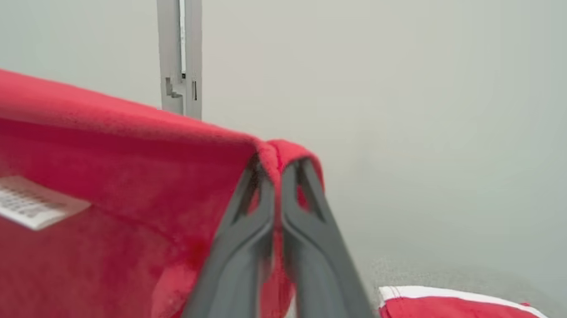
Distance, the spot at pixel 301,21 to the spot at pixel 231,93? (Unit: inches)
7.1 inches
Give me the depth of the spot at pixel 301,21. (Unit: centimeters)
69.3 centimeters
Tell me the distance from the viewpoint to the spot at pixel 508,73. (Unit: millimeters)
707 millimeters
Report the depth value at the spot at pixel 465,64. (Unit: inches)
27.8 inches
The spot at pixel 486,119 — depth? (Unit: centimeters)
73.9 centimeters
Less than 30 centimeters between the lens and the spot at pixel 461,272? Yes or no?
no
